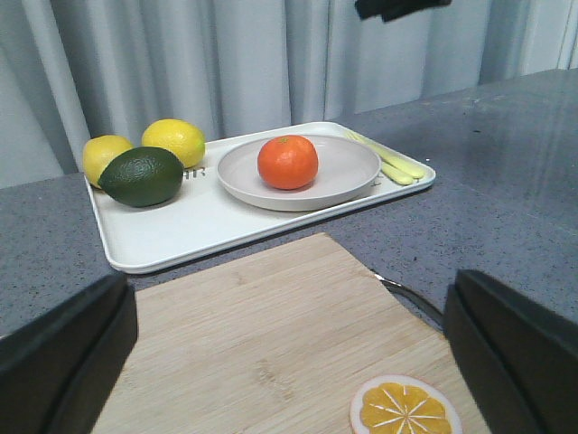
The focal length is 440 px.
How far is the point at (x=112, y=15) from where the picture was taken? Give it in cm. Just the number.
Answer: 54.9
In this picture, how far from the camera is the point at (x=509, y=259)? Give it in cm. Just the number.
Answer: 39.6
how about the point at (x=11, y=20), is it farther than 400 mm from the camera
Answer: yep
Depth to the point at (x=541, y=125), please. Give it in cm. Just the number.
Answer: 72.6
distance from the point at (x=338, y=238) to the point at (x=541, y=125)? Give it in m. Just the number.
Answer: 0.490
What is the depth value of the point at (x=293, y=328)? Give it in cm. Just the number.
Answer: 30.6
